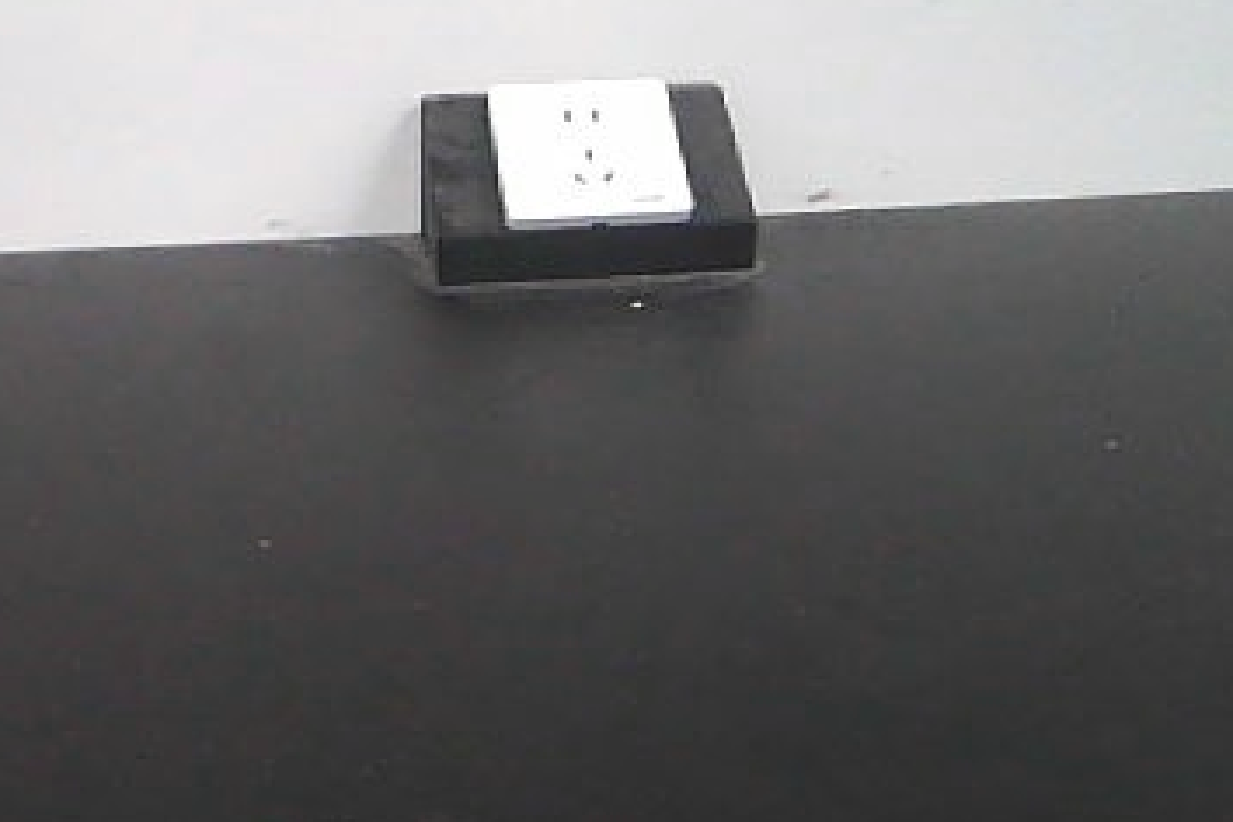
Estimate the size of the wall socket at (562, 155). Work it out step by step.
Real size ≈ 8.8 cm
Endpoints: (496, 159), (680, 148)
Apparent size = √((680 − 496)² + (159 − 148)²) = 184 px
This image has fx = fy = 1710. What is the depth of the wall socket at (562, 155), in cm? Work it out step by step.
Distance from the camera = focal length × real size ÷ apparent size = 1710 × 8.8 ÷ 184 = 81.8 cm
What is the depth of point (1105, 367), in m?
0.666
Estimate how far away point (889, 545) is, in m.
0.525
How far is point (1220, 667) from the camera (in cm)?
45.5
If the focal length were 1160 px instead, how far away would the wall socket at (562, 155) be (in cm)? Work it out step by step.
Distance from the camera = focal length × real size ÷ apparent size = 1160 × 8.8 ÷ 184 = 55.5 cm
